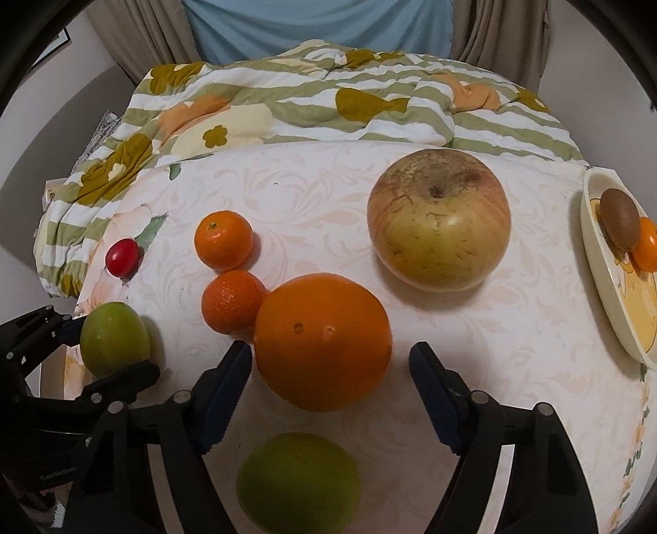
* **measured depth of the large orange:** 0.08 meters
* **nearer the camera, the rumpled striped quilt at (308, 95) or the red cherry tomato:** the red cherry tomato
* **the big yellow-red apple camera distance:** 0.09 meters
* **the large orange - width:** 0.06 meters
